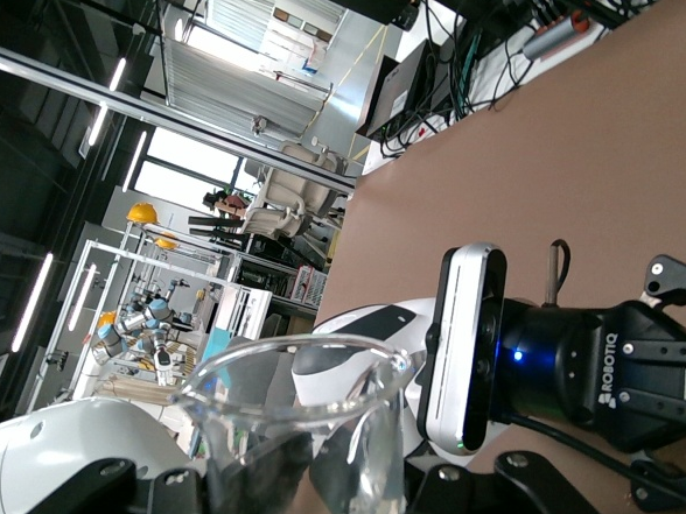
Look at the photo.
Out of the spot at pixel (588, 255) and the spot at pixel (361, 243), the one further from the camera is the spot at pixel (361, 243).
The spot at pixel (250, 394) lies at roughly 12.9 cm from the camera.
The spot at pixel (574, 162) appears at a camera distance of 53.0 cm.
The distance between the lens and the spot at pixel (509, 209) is 62.2 cm.
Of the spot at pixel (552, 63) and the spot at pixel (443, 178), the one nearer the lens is the spot at pixel (552, 63).
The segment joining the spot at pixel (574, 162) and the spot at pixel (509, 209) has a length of 11.2 cm.
